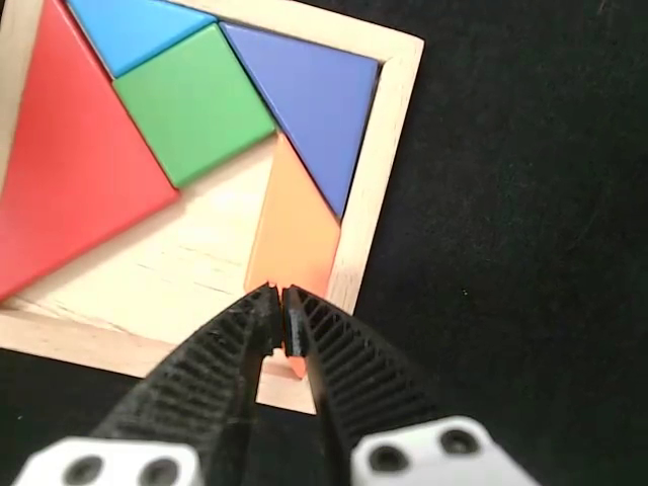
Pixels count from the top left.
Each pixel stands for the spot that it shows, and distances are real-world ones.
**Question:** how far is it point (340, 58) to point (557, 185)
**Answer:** About 82 millimeters apart.

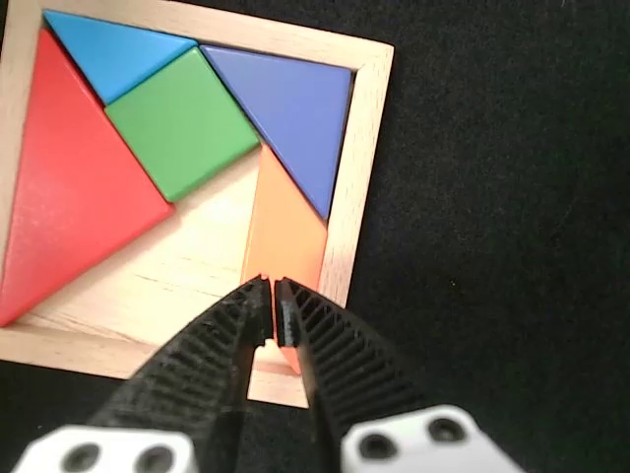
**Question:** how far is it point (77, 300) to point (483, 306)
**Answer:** About 141 millimeters apart.

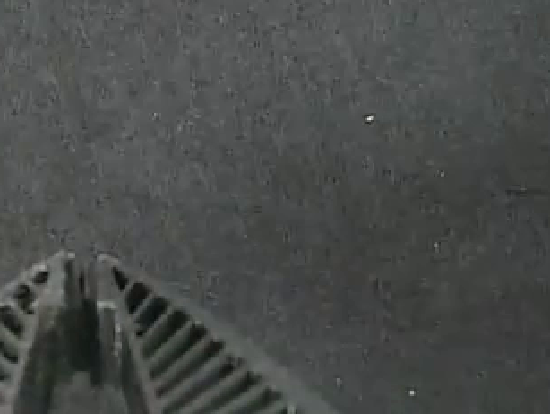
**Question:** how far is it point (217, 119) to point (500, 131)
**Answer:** About 63 millimeters apart.

